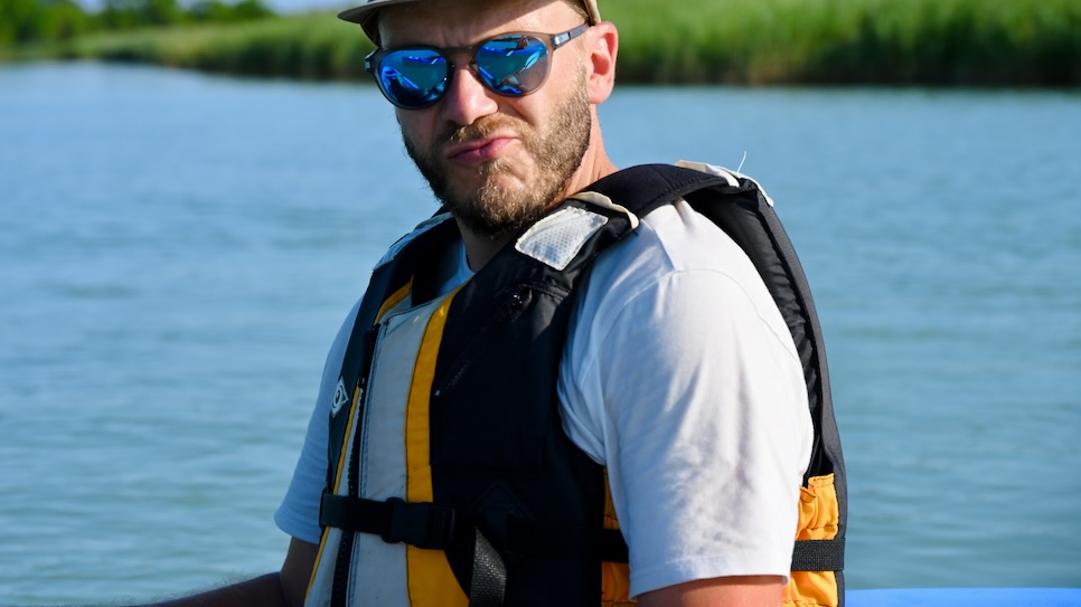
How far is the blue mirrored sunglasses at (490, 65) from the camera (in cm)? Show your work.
Opposite edges: (366, 57), (587, 29)
Real size: about 16.4 cm
Apparent size = sqrt((587 - 366)^2 + (57 - 29)^2) = 223 px
Focal length: about 2890 px
Depth = focal length * real size / apparent size = 2890 * 16.4 / 223 = 212.5 cm
